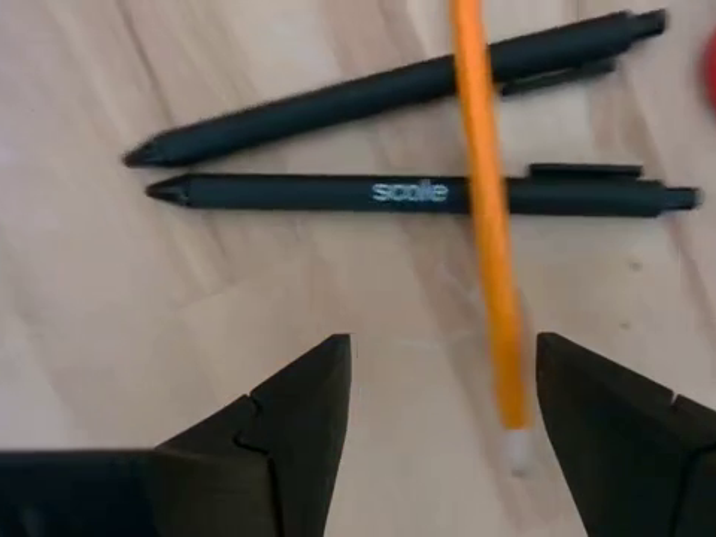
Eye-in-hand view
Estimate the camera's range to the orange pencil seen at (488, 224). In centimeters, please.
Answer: 11 centimeters
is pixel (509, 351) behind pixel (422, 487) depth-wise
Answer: no
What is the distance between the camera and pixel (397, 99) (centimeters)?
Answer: 12 centimeters
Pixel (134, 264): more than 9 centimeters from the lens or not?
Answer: yes
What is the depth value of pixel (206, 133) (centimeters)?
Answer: 13 centimeters
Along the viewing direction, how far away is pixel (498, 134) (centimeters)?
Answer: 13 centimeters
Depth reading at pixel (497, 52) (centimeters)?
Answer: 12 centimeters
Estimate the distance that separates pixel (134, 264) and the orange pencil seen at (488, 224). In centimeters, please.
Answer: 10 centimeters
